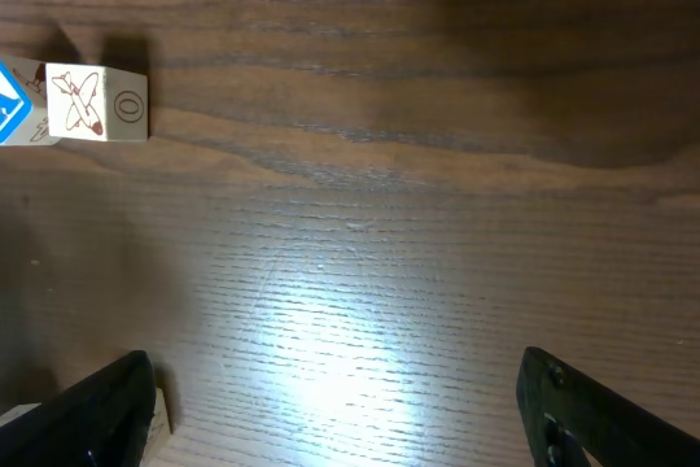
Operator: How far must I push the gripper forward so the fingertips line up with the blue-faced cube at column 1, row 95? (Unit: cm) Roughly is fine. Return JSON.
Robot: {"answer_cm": 12}
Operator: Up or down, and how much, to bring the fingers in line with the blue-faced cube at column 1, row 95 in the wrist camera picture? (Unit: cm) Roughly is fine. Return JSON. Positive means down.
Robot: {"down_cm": -5}
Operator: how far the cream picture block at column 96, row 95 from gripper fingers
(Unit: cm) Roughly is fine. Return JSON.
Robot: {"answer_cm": 15}
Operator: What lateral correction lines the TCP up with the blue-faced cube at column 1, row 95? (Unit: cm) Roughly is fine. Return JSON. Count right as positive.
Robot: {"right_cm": -14}
